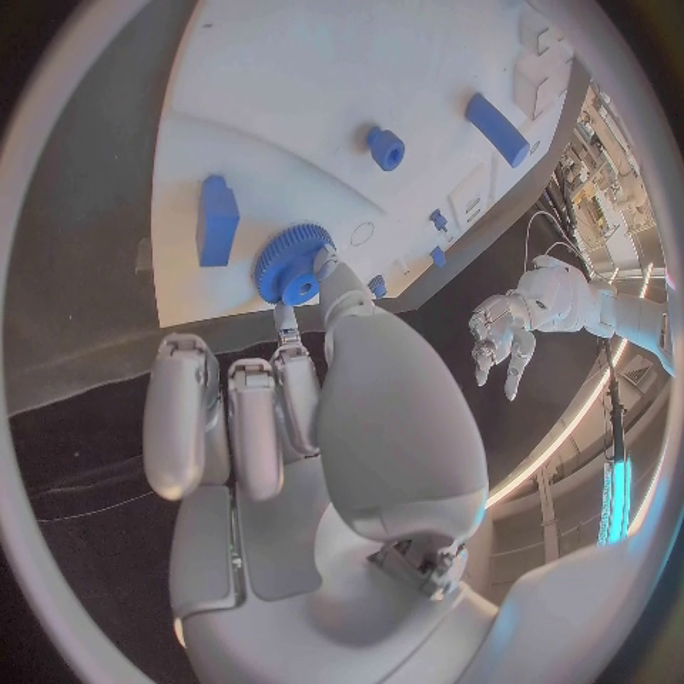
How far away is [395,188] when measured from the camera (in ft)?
0.356

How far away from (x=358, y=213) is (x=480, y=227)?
13.75 inches

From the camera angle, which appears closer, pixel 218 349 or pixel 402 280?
pixel 218 349

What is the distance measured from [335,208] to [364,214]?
2.9 centimetres

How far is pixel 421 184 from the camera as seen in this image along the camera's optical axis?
4.67 inches

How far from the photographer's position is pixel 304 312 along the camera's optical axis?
221mm

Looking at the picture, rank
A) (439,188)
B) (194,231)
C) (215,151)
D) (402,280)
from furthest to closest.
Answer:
(402,280) > (439,188) > (194,231) > (215,151)

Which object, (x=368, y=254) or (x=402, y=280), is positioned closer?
(x=368, y=254)

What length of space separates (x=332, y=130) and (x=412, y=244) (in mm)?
188

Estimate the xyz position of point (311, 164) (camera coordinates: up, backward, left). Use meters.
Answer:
(0.068, -0.078, 0.012)

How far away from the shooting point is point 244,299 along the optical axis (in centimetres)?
13.8

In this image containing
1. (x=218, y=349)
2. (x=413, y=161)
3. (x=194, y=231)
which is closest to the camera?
(x=194, y=231)

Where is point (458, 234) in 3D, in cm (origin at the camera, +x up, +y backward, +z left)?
(14.5, -26.9, -20.7)

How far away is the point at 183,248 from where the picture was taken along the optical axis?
73 mm

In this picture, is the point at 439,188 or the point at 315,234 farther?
the point at 439,188

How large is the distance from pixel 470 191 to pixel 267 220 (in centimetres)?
20.9

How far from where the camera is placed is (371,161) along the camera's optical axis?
0.264 ft

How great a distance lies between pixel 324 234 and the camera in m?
0.117

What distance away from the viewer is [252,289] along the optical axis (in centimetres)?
13.5

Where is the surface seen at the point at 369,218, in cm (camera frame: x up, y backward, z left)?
(7.7, -13.9, -2.7)

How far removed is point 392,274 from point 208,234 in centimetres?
25.6

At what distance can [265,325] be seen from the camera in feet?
0.641
